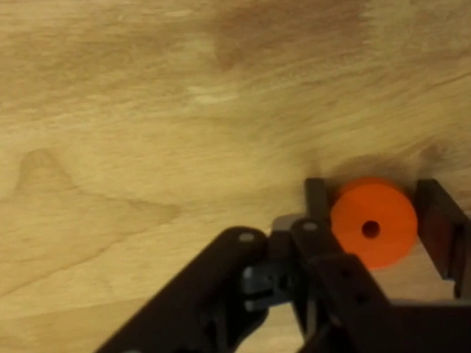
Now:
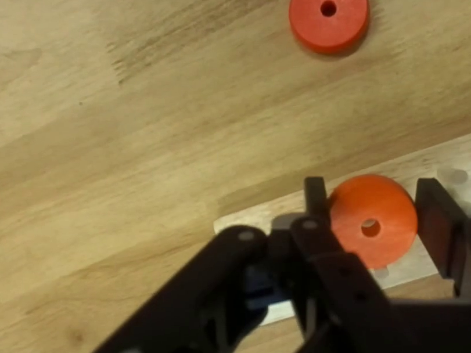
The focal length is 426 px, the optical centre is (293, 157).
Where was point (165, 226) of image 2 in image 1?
out of view
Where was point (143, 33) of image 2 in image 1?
hidden
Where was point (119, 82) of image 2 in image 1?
hidden
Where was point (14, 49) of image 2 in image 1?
[143, 197]
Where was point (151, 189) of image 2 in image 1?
out of view
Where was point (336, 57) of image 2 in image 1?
out of view
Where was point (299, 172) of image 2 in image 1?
out of view
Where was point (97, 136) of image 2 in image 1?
hidden
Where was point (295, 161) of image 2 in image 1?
out of view
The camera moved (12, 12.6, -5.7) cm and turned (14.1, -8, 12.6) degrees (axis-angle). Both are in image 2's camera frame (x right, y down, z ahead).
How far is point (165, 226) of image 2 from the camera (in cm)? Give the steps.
In image 1: out of view, so can't triangulate
Depth by eye ≈ 21.6 cm
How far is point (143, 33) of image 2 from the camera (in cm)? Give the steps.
In image 1: hidden, so can't triangulate
Depth by eye ≈ 21.7 cm
